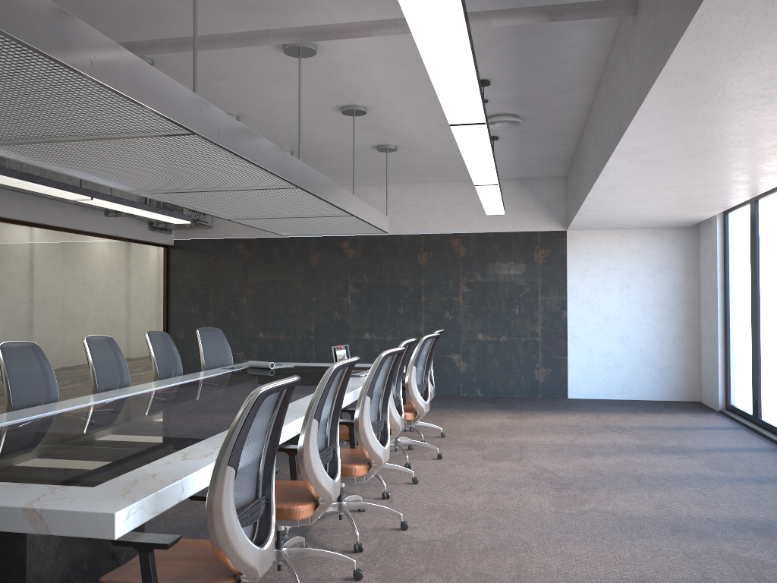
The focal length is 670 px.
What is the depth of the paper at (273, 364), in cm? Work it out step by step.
Edge pixels: (247, 364), (293, 367)
Physical span ≈ 50.6 cm
Span in the image = √((293 − 247)² + (367 − 364)²) = 46 px
Distance from the camera = focal length × physical span ÷ span in the image = 670 × 50.6 ÷ 46 = 737.0 cm
